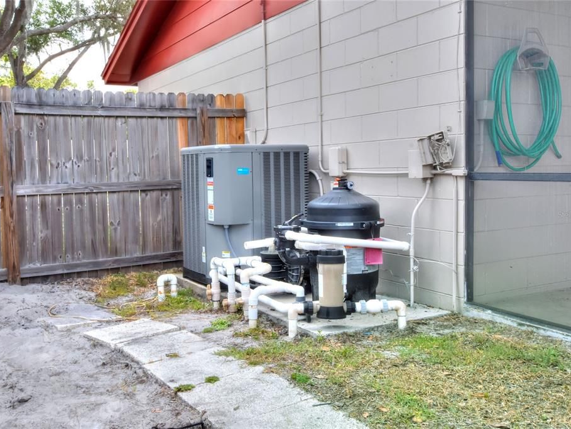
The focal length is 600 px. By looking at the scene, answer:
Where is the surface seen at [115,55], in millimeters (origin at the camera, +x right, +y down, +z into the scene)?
(-3206, -3010, 11274)

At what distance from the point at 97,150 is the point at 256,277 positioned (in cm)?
300

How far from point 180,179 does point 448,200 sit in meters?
3.80

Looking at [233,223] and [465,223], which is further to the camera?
[233,223]

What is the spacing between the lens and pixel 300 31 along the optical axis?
6.83m

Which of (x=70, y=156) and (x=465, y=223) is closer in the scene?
(x=465, y=223)

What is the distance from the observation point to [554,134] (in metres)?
4.42

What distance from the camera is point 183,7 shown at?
9.74 metres

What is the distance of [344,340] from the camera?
4.32 m

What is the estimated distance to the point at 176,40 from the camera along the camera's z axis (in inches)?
398

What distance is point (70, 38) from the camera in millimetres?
18076

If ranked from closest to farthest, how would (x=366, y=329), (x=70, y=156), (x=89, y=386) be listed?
(x=89, y=386), (x=366, y=329), (x=70, y=156)

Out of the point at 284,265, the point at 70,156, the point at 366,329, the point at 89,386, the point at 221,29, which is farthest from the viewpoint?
the point at 221,29

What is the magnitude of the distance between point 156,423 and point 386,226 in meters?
3.14

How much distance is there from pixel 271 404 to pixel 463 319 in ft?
7.14

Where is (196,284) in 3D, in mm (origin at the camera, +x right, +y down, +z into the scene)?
(-950, 751, 6414)

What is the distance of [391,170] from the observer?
5535mm

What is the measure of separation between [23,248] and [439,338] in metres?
4.66

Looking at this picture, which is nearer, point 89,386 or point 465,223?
point 89,386

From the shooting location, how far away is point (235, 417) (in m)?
3.07

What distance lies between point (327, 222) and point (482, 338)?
4.80 feet

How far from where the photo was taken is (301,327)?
4570 millimetres

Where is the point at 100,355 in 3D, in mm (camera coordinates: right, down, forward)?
(-1361, 1036, 4377)
